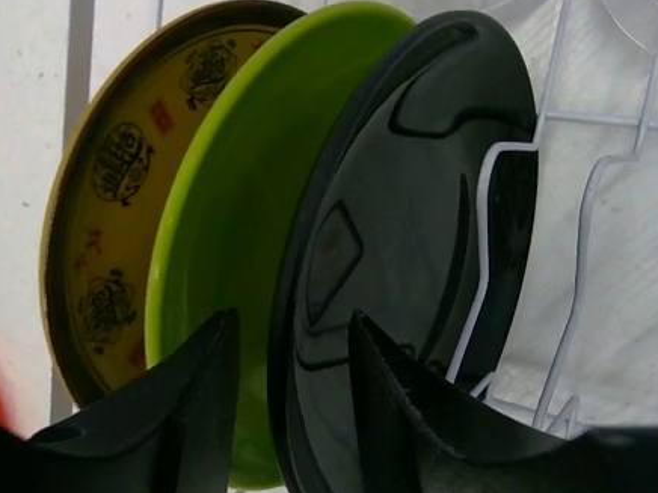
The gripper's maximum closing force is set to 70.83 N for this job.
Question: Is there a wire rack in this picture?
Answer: Yes, a white wire rack is visible on the right side.

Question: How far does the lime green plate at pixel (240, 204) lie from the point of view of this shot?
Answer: 14 cm

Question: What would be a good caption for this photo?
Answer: Three colorful plates stand side by side in a white wire rack as a dark gripper reaches in.

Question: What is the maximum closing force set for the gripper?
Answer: The gripper's maximum closing force is set to 70.83 N.

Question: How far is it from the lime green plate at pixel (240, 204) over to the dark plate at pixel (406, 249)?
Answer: 5 cm

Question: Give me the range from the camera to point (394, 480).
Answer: 8 cm

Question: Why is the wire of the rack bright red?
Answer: The wire of the rack is actually white, not red.

